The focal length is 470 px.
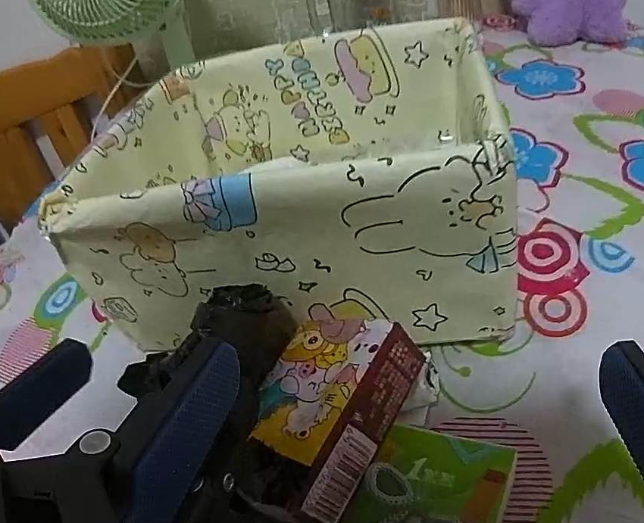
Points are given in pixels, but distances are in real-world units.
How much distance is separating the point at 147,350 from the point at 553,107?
13.30 inches

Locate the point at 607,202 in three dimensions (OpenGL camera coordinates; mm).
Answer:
(163, 32, -231)

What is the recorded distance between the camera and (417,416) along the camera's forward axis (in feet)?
0.570

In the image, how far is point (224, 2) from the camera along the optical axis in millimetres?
588

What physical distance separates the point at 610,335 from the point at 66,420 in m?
0.282

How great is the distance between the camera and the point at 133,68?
25.63 inches

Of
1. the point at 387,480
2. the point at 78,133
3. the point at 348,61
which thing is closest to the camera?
the point at 387,480

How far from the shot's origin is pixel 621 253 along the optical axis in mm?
203

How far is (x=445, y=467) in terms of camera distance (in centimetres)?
13.6

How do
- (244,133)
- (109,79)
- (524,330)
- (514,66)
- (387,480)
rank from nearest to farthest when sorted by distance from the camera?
(387,480)
(524,330)
(244,133)
(514,66)
(109,79)

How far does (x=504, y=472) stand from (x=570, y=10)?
0.465 m

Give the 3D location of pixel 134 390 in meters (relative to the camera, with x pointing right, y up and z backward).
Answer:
(-0.072, -0.049, -0.163)

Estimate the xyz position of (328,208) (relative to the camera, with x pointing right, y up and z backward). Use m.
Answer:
(0.002, 0.017, -0.149)

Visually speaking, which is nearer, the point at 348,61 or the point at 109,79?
the point at 348,61

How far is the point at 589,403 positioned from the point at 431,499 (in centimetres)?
7.9

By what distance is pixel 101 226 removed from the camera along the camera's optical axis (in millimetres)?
171

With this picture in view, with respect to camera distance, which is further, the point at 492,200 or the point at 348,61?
the point at 348,61

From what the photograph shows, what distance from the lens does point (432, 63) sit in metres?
0.249

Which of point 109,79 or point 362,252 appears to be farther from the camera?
point 109,79

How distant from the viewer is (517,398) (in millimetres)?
171

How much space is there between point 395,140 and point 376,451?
0.202m

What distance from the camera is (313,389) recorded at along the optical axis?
0.152 m

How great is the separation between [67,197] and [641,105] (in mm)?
400
